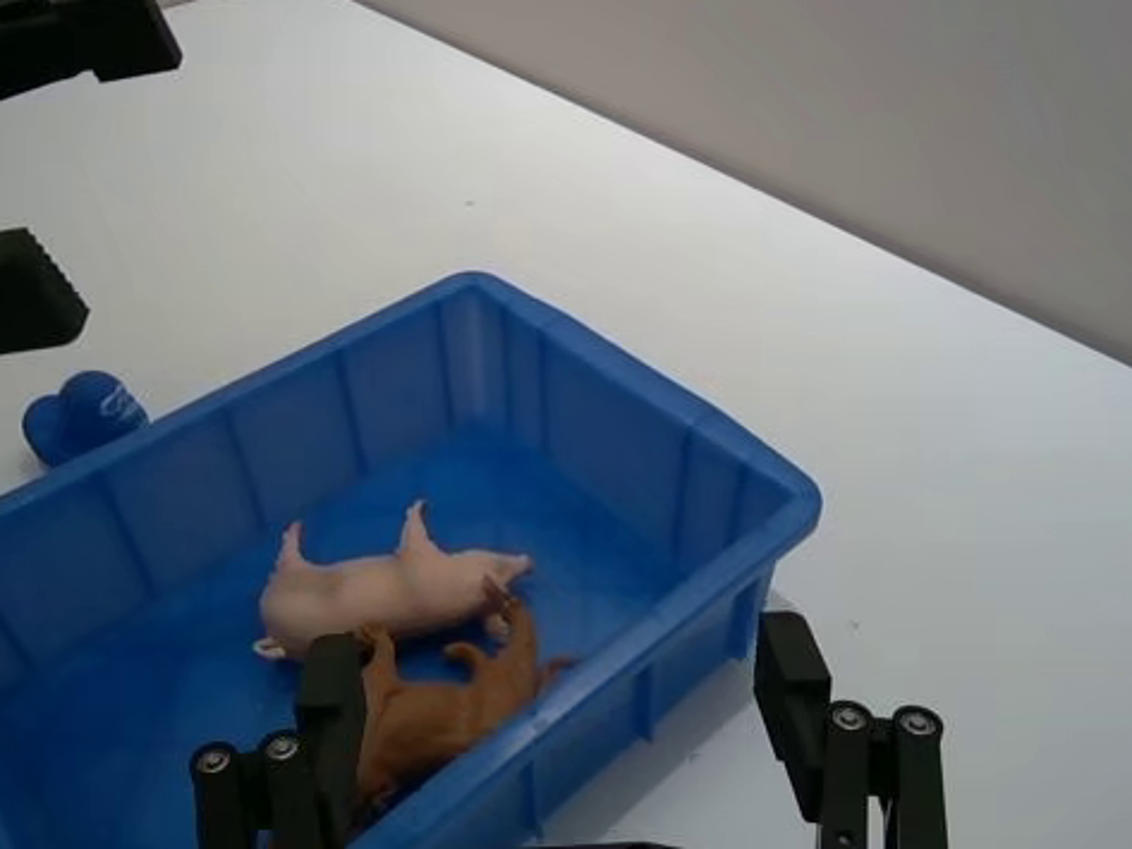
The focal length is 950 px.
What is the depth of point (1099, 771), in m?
0.297
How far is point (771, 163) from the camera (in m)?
0.564
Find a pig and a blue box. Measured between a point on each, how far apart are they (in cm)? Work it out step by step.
Pig: pixel (417, 589), depth ≈ 32.1 cm
Blue box: pixel (53, 642), depth ≈ 32.6 cm
Offset in the image plane ≈ 12.9 cm
Depth offset = 32.6 - 32.1 = 0.5 cm
Straight-line distance = √(offset in the image plane² + depth offset²) = √(12.9² + 0.5²) = 12.9 cm
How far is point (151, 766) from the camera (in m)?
0.304
